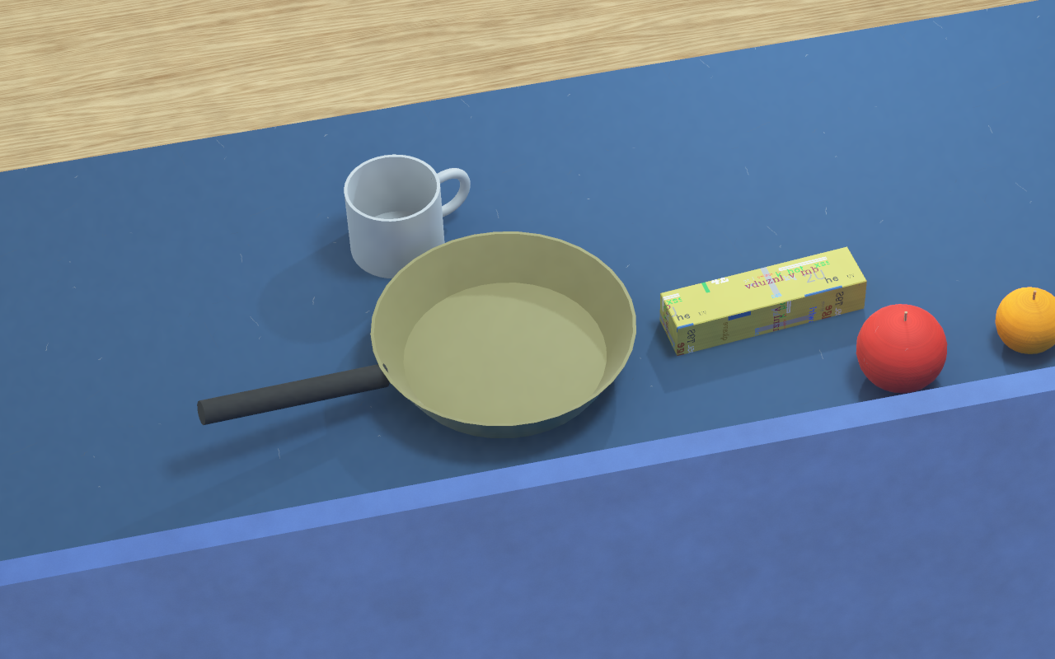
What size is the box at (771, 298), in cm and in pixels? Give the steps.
True size ≈ 19.0 cm
Opposite edges: (663, 326), (863, 276)
Apparent size = √((863 − 663)² + (326 − 276)²) = 206 px
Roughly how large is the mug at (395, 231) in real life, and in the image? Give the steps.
True size ≈ 11.8 cm
Opposite edges: (384, 277), (414, 157)
Apparent size = √((414 − 384)² + (277 − 157)²) = 124 px
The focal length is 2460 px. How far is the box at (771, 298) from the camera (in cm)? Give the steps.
Distance = focal length × true size / apparent size = 2460 × 19.0 / 206 = 226.9 cm
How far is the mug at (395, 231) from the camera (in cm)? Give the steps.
Distance = focal length × true size / apparent size = 2460 × 11.8 / 124 = 234.1 cm
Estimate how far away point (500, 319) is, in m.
2.28
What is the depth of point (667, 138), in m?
2.45
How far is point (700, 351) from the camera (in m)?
2.25
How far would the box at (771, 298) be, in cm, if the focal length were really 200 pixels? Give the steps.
Distance = focal length × true size / apparent size = 200 × 19.0 / 206 = 18.4 cm
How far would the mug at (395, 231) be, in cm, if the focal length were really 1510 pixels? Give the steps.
Distance = focal length × true size / apparent size = 1510 × 11.8 / 124 = 143.7 cm
